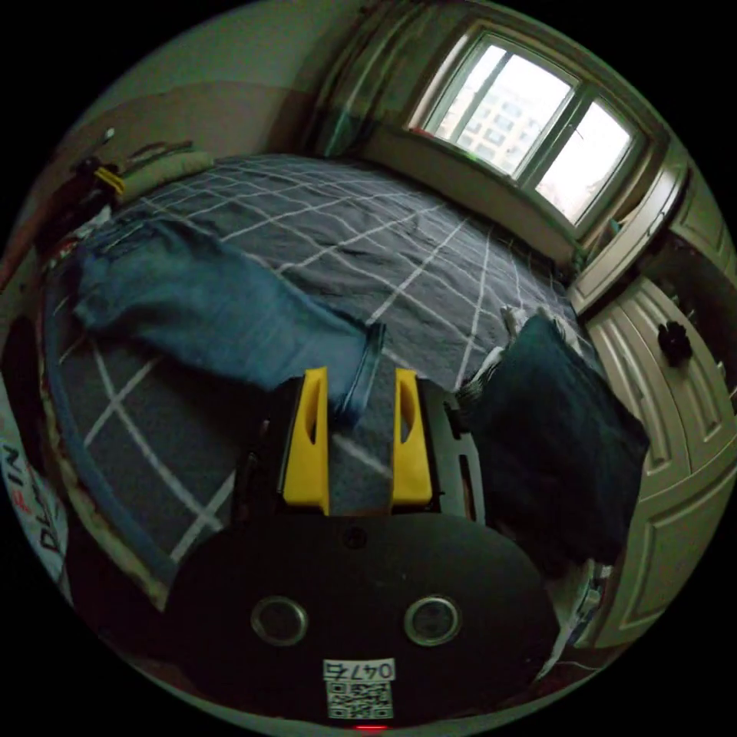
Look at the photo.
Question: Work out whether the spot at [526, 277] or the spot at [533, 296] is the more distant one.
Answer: the spot at [526, 277]

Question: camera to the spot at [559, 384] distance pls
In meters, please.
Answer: 0.250m

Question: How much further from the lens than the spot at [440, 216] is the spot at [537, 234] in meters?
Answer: 0.199m

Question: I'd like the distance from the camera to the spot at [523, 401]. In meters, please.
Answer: 0.224m

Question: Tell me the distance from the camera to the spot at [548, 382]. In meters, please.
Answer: 0.245m

